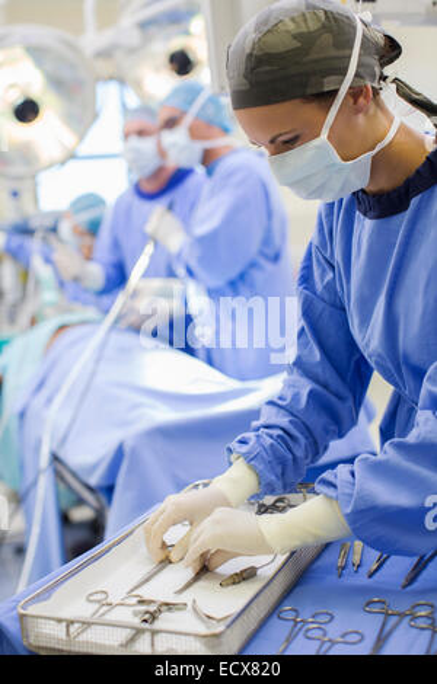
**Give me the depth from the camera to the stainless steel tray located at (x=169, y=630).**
4.4 ft

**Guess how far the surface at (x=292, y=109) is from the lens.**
5.0 ft

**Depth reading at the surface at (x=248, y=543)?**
4.9 ft

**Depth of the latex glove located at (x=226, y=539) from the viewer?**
4.9 ft

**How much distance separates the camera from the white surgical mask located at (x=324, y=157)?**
5.2 ft

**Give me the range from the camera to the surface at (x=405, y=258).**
5.2 ft

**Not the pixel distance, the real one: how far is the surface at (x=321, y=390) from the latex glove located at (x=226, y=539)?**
1.1 ft

